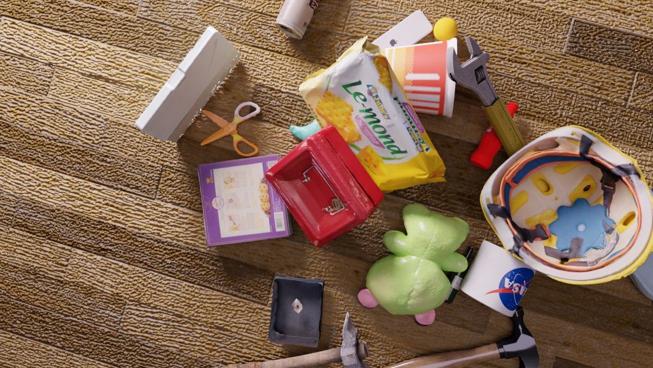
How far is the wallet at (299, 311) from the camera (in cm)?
81.7
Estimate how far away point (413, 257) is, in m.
0.716
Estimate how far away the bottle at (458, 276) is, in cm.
79.8
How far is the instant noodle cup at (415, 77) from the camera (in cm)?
76.5
